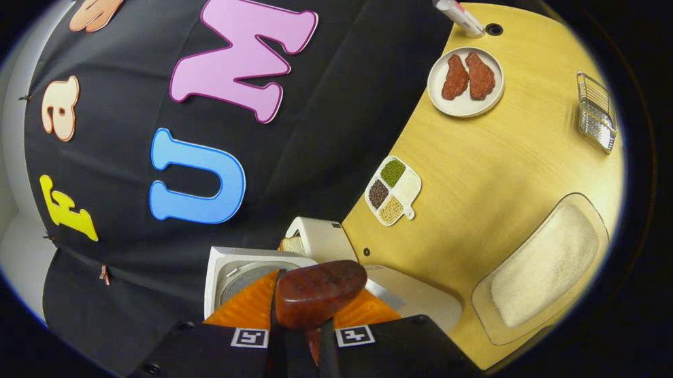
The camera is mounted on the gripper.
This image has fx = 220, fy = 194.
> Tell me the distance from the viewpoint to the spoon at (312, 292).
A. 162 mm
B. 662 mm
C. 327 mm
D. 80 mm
D
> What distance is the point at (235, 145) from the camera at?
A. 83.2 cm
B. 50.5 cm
B
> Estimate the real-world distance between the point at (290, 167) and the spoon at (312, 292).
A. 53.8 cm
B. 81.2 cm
A
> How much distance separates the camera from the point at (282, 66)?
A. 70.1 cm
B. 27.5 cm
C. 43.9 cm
C
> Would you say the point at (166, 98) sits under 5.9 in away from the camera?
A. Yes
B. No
B
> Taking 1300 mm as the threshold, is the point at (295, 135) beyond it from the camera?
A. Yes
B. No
B
